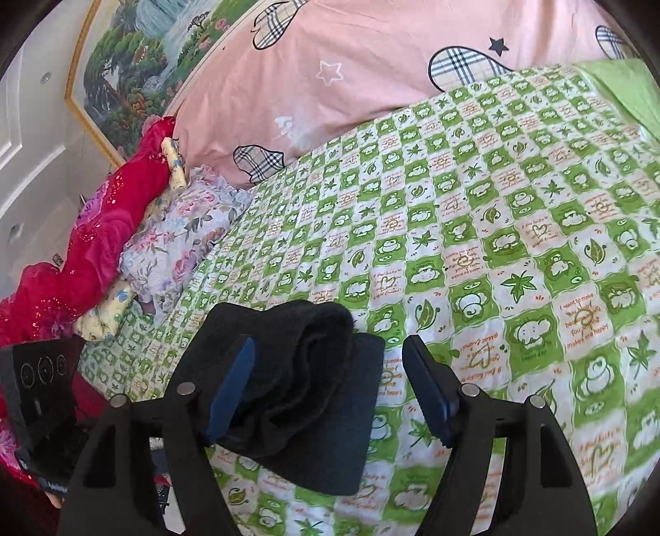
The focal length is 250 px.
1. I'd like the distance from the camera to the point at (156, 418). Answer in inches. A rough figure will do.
2
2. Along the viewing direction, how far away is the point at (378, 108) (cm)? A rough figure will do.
43
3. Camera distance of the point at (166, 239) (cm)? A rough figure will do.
59
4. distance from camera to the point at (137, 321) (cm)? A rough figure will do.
57
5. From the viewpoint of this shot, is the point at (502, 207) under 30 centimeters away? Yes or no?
Yes
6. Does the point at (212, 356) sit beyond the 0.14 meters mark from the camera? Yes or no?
Yes
